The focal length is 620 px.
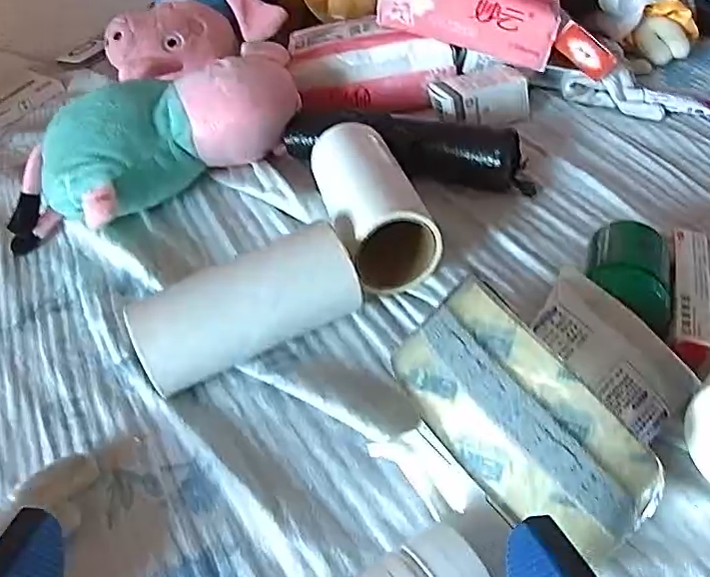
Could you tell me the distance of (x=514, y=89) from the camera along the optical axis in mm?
379

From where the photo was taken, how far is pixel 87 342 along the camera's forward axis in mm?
309

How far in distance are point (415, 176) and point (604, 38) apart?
0.235 m

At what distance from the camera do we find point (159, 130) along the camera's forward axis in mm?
346

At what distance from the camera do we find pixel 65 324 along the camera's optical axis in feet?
1.060

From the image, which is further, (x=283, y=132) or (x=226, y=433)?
(x=283, y=132)

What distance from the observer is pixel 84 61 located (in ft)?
2.259

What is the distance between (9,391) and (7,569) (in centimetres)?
25.1

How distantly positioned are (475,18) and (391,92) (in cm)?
8.0

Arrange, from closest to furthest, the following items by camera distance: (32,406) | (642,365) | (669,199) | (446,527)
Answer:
(446,527) < (642,365) < (32,406) < (669,199)

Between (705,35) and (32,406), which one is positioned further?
(705,35)

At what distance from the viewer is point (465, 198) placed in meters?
0.337

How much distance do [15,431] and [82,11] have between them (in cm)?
68.4

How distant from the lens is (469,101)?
374 millimetres

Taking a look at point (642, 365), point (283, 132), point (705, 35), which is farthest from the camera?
point (705, 35)

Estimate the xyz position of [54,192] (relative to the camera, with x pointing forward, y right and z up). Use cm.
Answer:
(33.1, -17.6, 6.1)

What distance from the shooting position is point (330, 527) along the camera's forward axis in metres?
0.209

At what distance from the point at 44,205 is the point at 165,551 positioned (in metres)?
0.276

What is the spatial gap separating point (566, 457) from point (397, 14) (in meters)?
0.310

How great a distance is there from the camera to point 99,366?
11.51 inches

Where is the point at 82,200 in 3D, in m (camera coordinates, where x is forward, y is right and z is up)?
(0.331, -0.157, 0.054)

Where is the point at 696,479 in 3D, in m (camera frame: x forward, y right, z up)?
(0.195, 0.129, -0.066)
